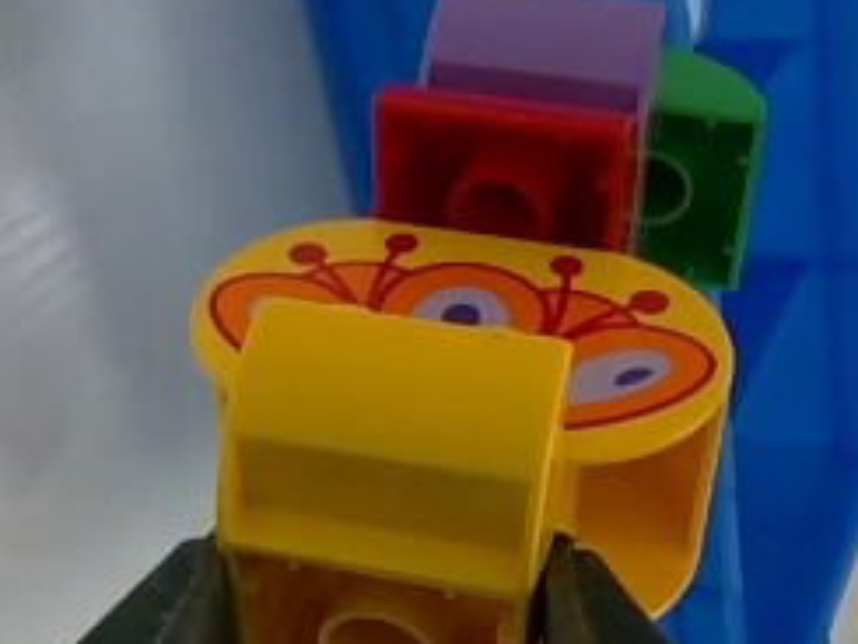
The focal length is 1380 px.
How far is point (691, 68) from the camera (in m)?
0.210
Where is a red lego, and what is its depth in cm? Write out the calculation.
Pixel: (499, 166)
Opposite edges: (376, 149), (633, 183)
Span in pixels = √((633 − 376)² + (183 − 149)²) = 259 px
Real span ≈ 3.3 cm
Depth = focal length × real span / span in pixels = 1380 × 3.3 / 259 = 17.6 cm
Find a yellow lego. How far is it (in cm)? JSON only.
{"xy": [523, 393], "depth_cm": 13.3}
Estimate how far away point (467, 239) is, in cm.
17.4
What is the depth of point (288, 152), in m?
0.300
